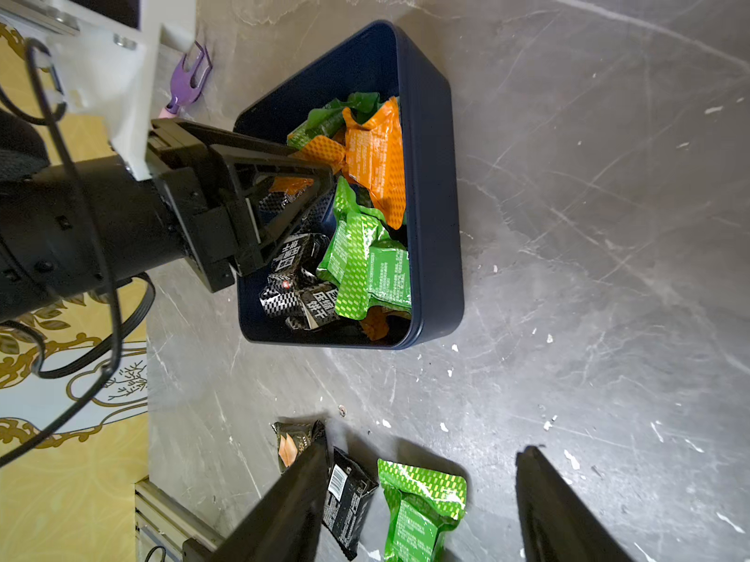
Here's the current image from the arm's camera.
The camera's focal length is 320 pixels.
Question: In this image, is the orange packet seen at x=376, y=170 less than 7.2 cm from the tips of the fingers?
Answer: nope

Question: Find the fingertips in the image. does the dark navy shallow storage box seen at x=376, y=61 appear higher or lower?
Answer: The dark navy shallow storage box seen at x=376, y=61 is higher in the image.

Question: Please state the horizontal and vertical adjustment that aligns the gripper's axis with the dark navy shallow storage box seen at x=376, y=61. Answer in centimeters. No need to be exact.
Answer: You'd move 3 cm to the left and 12 cm up.

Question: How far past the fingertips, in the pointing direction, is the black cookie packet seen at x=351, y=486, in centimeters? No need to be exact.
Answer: About 10 cm, forward only.

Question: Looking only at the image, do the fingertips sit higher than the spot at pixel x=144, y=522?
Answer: Yep.

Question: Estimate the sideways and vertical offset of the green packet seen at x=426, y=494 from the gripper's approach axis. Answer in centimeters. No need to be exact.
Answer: In the gripper frame, pointing the fingers straight at the green packet seen at x=426, y=494 calls for a shift of 1 cm to the right and 14 cm down.

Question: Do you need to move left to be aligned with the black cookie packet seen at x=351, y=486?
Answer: yep

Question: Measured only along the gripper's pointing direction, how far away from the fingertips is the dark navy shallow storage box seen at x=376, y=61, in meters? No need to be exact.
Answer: About 0.19 m.

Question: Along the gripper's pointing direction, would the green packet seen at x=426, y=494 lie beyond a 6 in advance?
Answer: nope

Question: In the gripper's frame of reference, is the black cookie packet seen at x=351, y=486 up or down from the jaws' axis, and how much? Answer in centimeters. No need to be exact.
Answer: The gripper's vertical error to the black cookie packet seen at x=351, y=486, expressed in its own frame, is 16 cm down.

